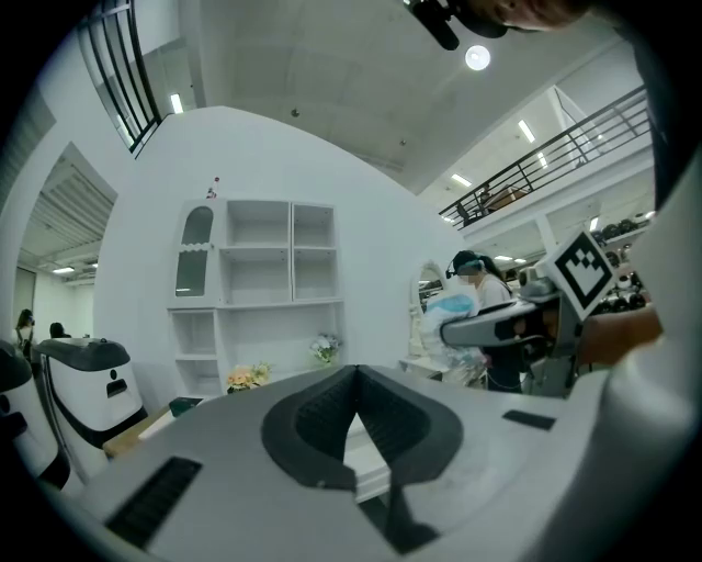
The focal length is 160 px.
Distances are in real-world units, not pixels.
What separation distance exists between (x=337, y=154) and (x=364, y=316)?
167.8 centimetres

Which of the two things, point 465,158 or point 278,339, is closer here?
point 278,339

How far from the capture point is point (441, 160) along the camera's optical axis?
11.511ft

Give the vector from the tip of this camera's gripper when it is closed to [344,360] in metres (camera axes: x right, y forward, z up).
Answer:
(-0.047, 0.859, -0.442)

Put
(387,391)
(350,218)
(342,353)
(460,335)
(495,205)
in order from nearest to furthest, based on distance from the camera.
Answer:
(387,391) → (460,335) → (342,353) → (350,218) → (495,205)

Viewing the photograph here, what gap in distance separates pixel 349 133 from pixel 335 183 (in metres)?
3.603

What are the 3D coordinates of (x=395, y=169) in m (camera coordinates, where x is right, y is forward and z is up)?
(1.402, 4.575, 3.544)

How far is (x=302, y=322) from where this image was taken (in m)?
1.095

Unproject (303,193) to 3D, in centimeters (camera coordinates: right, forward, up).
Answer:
(-40.1, 126.4, 73.4)

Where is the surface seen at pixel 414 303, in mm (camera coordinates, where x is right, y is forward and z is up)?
(562, 1418, -201)

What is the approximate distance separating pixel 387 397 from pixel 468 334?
0.121 m

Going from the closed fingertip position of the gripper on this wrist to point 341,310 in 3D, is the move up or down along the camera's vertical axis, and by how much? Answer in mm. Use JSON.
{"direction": "down", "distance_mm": 125}

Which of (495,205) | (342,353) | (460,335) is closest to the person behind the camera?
(460,335)

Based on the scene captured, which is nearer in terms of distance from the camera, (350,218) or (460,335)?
(460,335)

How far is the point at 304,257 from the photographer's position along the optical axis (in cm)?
108.9

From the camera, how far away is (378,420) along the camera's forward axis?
0.079m

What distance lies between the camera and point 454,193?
14.347 feet

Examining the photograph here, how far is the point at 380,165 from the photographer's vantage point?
4.311 m

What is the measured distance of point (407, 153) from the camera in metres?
4.143

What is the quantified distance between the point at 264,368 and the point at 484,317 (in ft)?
2.625

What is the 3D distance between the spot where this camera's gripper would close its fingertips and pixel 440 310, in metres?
0.121

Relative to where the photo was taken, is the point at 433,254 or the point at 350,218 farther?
the point at 433,254

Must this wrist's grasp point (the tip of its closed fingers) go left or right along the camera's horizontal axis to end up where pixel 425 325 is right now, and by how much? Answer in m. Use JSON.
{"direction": "right", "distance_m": 0.082}

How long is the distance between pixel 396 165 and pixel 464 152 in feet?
7.063

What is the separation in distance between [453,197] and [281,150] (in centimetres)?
522.1

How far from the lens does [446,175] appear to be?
12.473 feet

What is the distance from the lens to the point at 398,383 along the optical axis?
0.261ft
